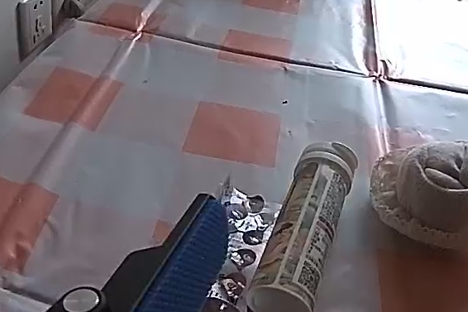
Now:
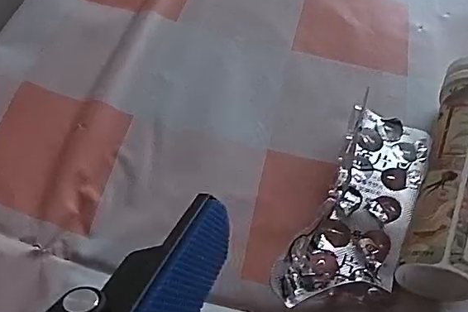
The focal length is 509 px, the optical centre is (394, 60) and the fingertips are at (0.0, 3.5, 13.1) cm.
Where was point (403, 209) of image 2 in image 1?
[257, 257]
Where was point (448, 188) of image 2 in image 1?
[284, 234]
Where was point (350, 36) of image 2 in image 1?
[229, 141]
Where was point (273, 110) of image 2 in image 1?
[165, 192]
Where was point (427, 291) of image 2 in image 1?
out of view
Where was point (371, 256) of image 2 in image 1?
[231, 291]
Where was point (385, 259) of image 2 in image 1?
[242, 293]
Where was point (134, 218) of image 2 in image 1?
[57, 265]
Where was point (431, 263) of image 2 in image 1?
[266, 284]
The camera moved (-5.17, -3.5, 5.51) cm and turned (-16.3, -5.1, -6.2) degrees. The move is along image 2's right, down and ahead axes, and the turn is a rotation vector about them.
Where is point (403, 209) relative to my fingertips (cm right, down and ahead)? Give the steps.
Same point in image 1: (257, 257)
Lens distortion: too large to triangulate
Estimated depth ~ 18.2 cm
Right of the camera ~ 0.4 cm
Down from the camera ~ 5.5 cm
From the fingertips = (right, down, depth) - fingertips = (0.4, 5.5, 18.2) - (0.0, 3.5, 13.1) = (0.4, 2.0, 5.1) cm
Between the fingers? no
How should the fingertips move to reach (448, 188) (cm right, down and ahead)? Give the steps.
Same point in image 1: (284, 234)
Lens distortion: too large to triangulate
Estimated depth ~ 17.3 cm
Right of the camera ~ 1.9 cm
Down from the camera ~ 4.5 cm
From the fingertips = (right, down, depth) - fingertips = (1.9, 4.5, 17.3) - (0.0, 3.5, 13.1) = (1.9, 1.0, 4.2) cm
Between the fingers? no
